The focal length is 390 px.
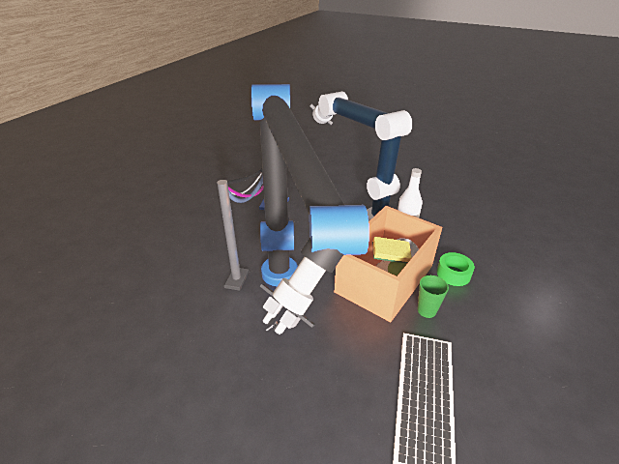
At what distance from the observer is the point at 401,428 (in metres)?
0.900

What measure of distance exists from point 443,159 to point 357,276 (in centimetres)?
109.6

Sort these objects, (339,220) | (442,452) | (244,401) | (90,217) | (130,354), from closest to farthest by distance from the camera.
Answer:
1. (339,220)
2. (442,452)
3. (244,401)
4. (130,354)
5. (90,217)

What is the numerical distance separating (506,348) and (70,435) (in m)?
1.117

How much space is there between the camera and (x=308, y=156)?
0.827m

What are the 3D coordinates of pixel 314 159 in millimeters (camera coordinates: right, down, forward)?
(11, -153, 826)

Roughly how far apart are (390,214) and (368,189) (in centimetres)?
18.0

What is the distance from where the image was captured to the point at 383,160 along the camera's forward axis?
1.367 metres

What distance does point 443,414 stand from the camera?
0.930m

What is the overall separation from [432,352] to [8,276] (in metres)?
1.358

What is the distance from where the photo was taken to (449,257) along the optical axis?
1.324m

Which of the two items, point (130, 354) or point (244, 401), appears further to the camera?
point (130, 354)

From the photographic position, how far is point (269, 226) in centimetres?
117.4

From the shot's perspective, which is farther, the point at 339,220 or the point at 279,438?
the point at 279,438

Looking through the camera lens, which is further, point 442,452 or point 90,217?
point 90,217

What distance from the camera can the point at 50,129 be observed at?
223.1 cm

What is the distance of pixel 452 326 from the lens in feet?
3.777

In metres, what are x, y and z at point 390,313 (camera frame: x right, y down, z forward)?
(0.234, 0.237, 1.143)

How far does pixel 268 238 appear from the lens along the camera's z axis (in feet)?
3.837

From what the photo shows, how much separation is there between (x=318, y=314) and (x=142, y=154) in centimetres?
135.3

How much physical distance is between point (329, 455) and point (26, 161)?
1.959m

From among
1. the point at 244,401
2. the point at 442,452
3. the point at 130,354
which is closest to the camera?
the point at 442,452

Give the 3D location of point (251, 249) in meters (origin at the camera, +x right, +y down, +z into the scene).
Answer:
(-0.206, 0.064, 1.415)
